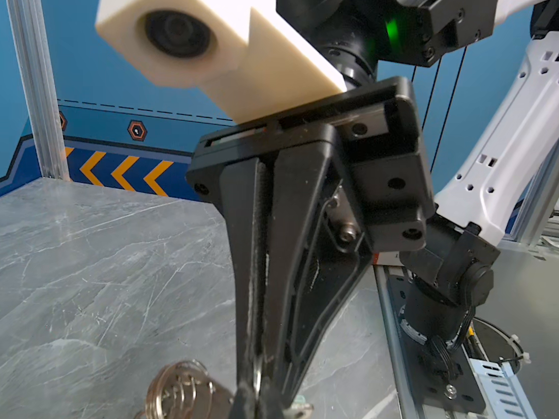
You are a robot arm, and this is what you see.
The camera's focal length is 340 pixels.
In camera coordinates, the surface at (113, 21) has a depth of 8.3 centimeters.
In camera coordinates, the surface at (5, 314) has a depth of 39.1 centimeters.
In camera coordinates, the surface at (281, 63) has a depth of 11.7 centimeters.
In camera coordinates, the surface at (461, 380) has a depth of 38.4 centimeters.
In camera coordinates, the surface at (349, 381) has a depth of 37.4 centimeters.
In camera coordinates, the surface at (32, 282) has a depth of 44.1 centimeters.
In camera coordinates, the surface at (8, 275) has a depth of 44.9 centimeters.
